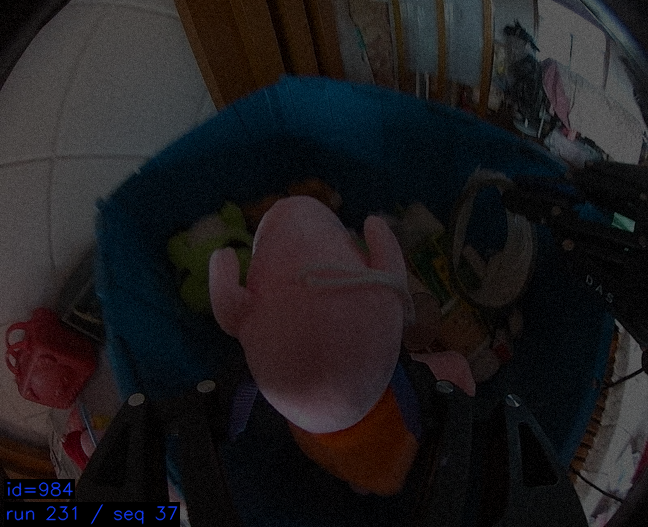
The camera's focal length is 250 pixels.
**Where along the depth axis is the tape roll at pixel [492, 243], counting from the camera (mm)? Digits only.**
267

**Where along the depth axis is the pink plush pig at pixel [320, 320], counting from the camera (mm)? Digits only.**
81

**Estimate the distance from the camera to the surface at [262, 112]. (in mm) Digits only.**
375

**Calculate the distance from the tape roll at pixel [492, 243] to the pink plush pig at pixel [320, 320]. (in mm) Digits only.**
294

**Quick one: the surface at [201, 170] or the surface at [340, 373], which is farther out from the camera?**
surface at [201, 170]

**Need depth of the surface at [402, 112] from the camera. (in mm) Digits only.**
246

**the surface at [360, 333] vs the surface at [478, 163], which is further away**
surface at [478, 163]

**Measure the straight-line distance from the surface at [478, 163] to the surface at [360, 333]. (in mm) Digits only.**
253

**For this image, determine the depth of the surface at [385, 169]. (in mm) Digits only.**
334

